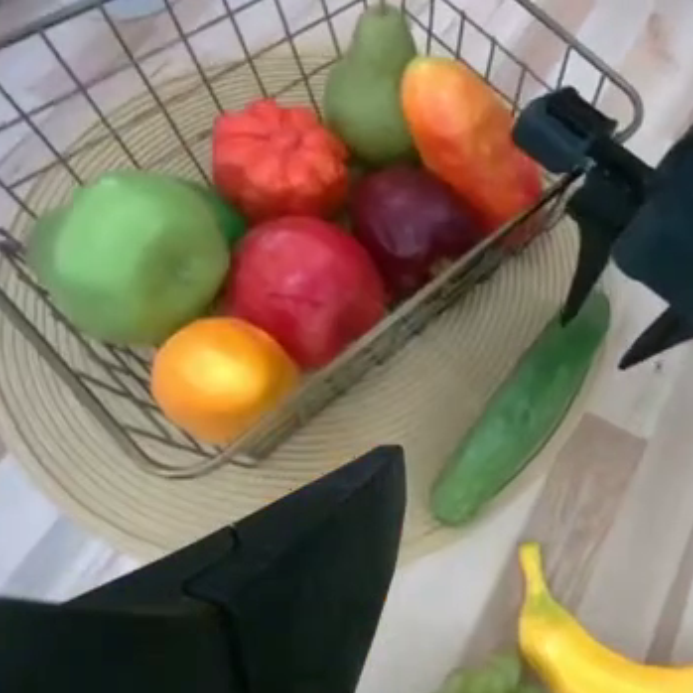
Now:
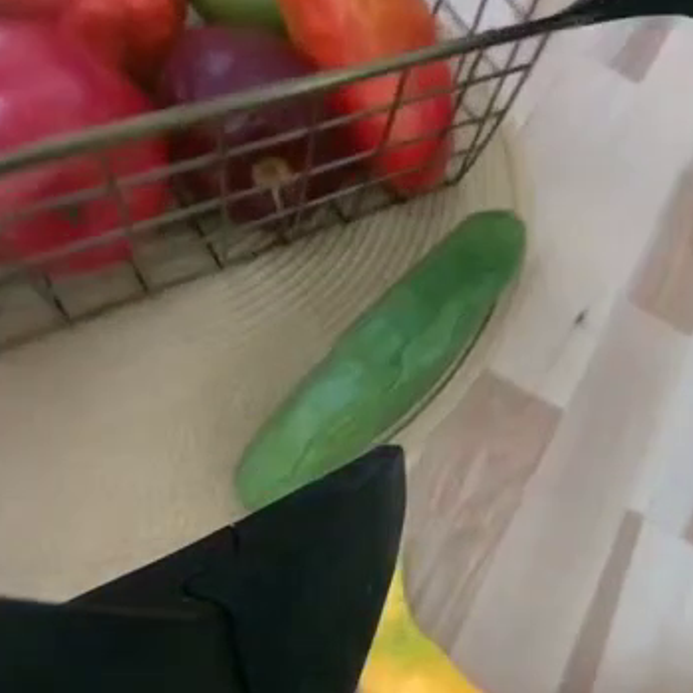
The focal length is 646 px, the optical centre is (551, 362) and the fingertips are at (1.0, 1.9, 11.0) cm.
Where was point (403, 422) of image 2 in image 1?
[532, 455]
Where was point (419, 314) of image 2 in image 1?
[539, 380]
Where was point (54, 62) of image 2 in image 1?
[316, 242]
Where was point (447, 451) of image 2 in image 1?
[564, 474]
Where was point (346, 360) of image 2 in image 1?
[494, 417]
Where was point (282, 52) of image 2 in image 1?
[429, 181]
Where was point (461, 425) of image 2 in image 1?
[572, 455]
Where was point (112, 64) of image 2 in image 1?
[327, 222]
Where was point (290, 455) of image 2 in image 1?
[464, 485]
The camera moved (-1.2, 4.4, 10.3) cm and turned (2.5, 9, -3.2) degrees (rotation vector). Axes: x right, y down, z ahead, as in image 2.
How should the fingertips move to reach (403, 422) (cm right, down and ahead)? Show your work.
Same point in image 1: (532, 455)
Lens distortion: small
With the camera's turn undone = (532, 455) rotated by (-2.5, -9, 3.2) degrees = (422, 482)
Parallax in y = 482 - 422 = 60 px
Pixels from centre = 482 - 362 = 120 px
Depth = (focal length * move down - pixels from centre * move ahead) / parallax = (646 * 4.4 - 120 * 10.3) / 60 = (2842.4 - 1236) / 60 = 1606.4 / 60 = 26.8 cm
Right of the camera = (x - centre x) * depth / focal length = (403 - 551) * 26.8 / 646 = -6.1 cm
Down from the camera = (y - centre y) * depth / focal length = (422 - 362) * 26.8 / 646 = 2.5 cm
From the fingertips = (right, down, depth) - fingertips = (-6.1, 2.5, 26.8) - (1.0, 1.9, 11.0) = (-7.1, 0.6, 15.8) cm
If I closed now, would that point be between the fingertips? no
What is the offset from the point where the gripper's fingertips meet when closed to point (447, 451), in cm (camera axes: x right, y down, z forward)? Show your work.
Same point in image 1: (564, 474)
Lens distortion: small
With the camera's turn undone = (564, 474) rotated by (-2.5, -9, 3.2) degrees = (454, 502)
Parallax in y = 502 - 451 = 51 px
Pixels from centre = 502 - 362 = 140 px
Depth = (focal length * move down - pixels from centre * move ahead) / parallax = (646 * 4.4 - 140 * 10.3) / 51 = (2842.4 - 1442) / 51 = 1400.4 / 51 = 27.5 cm
Right of the camera = (x - centre x) * depth / focal length = (447 - 551) * 27.5 / 646 = -4.4 cm
Down from the camera = (y - centre y) * depth / focal length = (451 - 362) * 27.5 / 646 = 3.8 cm
From the fingertips = (right, down, depth) - fingertips = (-4.4, 3.8, 27.5) - (1.0, 1.9, 11.0) = (-5.4, 1.9, 16.5) cm
If I closed now, would that point be between the fingertips? no
